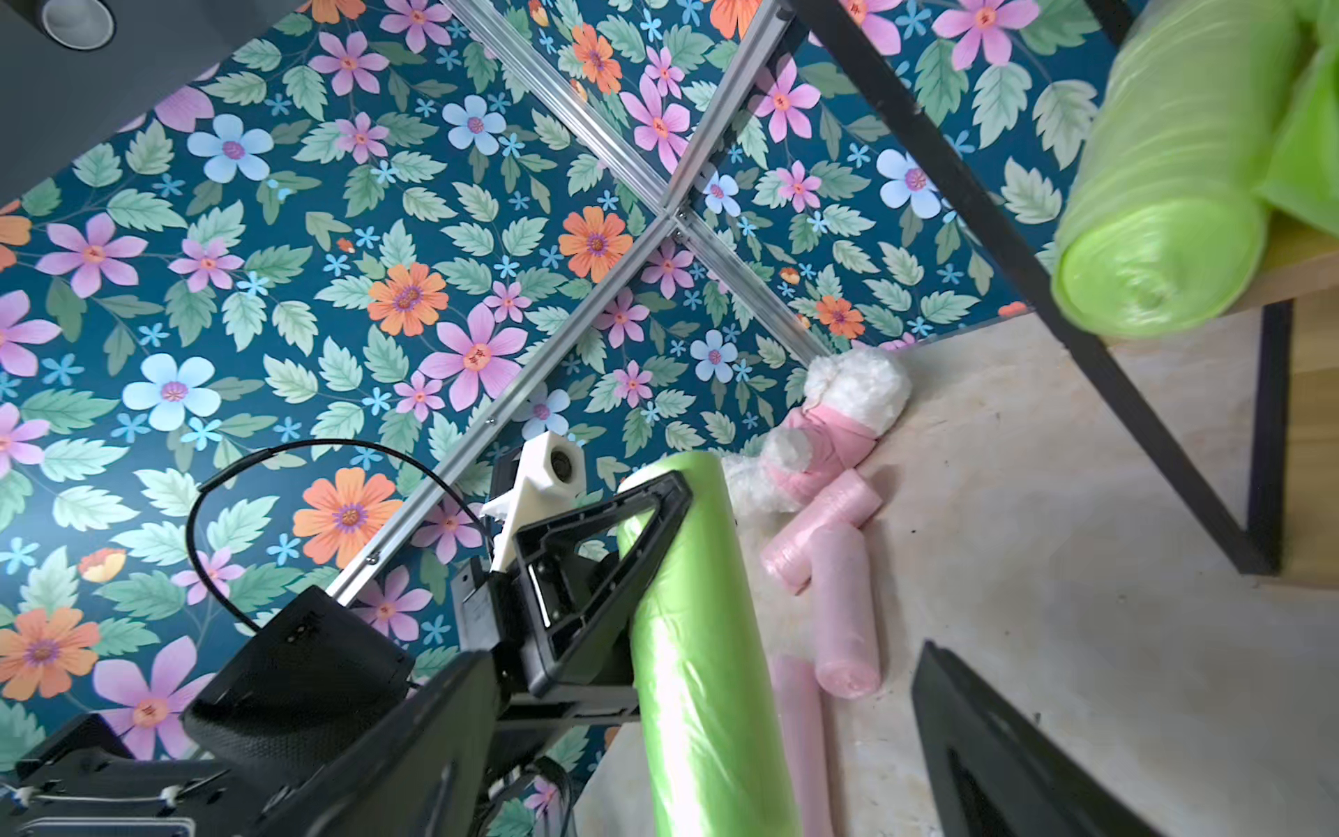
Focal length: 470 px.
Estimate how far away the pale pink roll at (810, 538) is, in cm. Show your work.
Actual span ≈ 12.9 cm
Edge pixels: (774, 578), (864, 481)
Apparent span = √((864 − 774)² + (578 − 481)²) = 132 px
Distance = focal length × actual span ÷ apparent span = 470 × 12.9 ÷ 132 = 45.9 cm
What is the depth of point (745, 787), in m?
0.143
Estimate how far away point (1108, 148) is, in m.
0.156
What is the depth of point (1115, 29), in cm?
26.0
